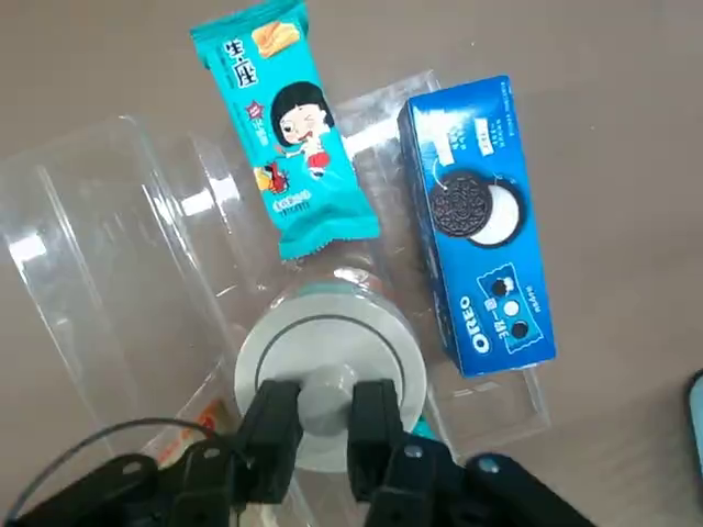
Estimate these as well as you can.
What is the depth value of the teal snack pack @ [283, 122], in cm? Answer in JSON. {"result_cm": 20.3}
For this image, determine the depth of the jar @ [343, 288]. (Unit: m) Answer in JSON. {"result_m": 0.174}
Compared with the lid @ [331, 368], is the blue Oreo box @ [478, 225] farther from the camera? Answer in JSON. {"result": true}
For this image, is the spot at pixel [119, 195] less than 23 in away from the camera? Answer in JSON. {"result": true}
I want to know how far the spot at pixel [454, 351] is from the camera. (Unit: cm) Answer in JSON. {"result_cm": 27.8}
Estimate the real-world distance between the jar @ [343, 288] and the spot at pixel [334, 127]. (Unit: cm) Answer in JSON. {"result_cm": 8.2}
